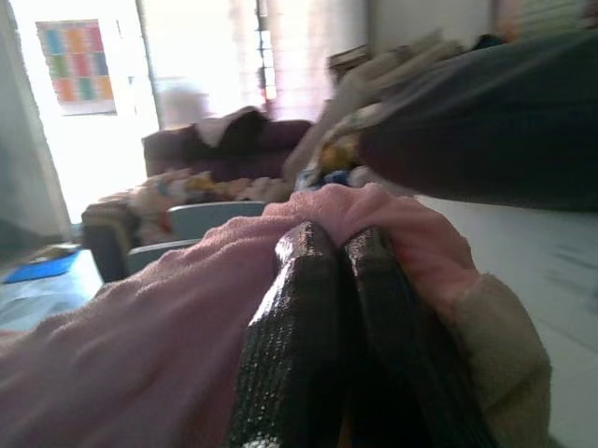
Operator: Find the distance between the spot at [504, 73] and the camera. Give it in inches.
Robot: 10.8
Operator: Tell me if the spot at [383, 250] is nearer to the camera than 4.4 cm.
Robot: no
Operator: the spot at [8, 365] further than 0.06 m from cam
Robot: yes
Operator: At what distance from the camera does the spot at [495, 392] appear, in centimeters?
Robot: 7.0
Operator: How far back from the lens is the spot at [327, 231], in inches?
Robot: 4.1
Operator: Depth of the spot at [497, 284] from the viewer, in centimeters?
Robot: 7.8
